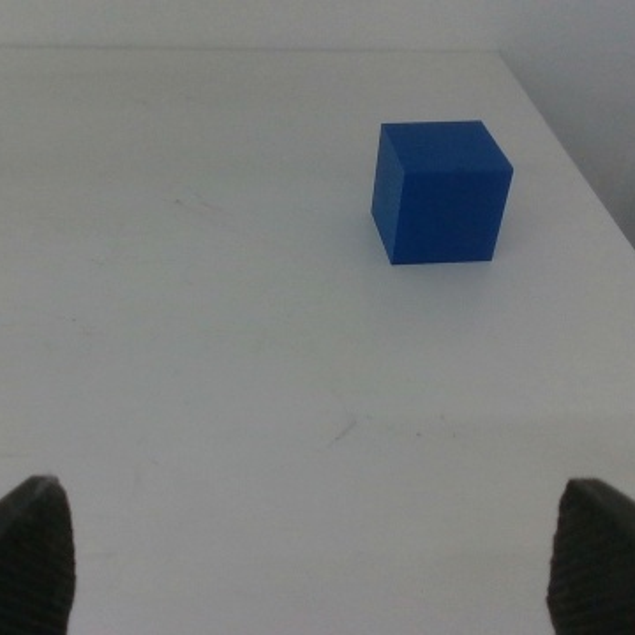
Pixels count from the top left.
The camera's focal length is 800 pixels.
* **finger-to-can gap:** Can not visible
